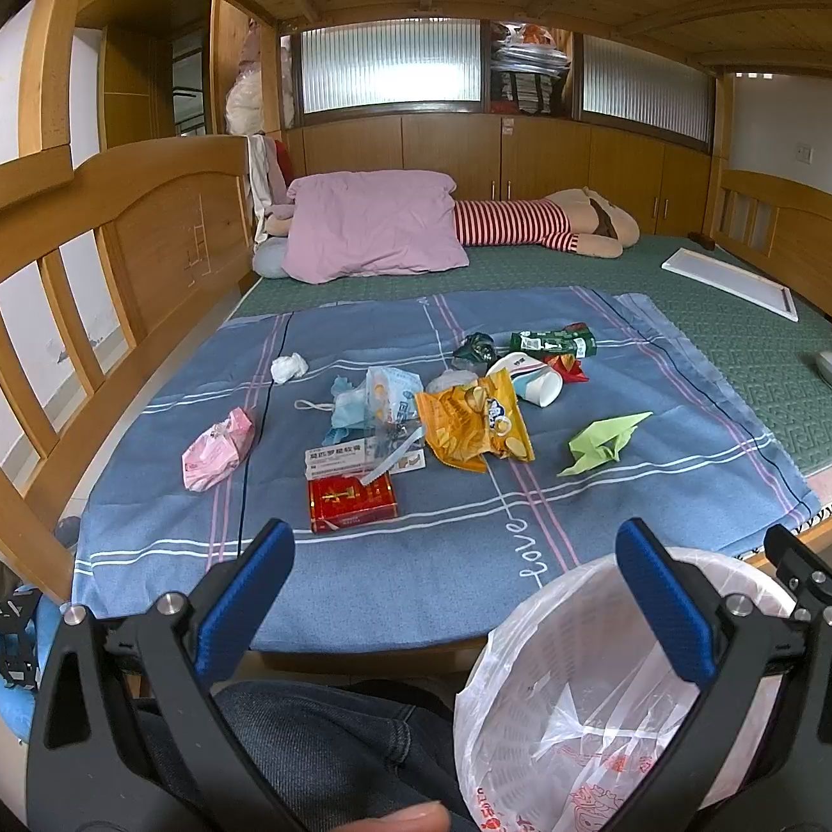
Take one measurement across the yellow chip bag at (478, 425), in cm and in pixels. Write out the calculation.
Real size ~ 11.3 cm
Opposite edges: (426, 440), (520, 414)
Apparent size = sqrt((520 - 426)**2 + (440 - 414)**2) = 98 px
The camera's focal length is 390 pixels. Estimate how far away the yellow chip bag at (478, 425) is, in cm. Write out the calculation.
Distance = focal length * real size / apparent size = 390 * 11.3 / 98 = 45.0 cm
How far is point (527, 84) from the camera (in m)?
1.222
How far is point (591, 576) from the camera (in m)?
0.281
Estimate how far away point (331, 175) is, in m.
1.023
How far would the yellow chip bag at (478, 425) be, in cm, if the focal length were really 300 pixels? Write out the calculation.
Distance = focal length * real size / apparent size = 300 * 11.3 / 98 = 34.6 cm
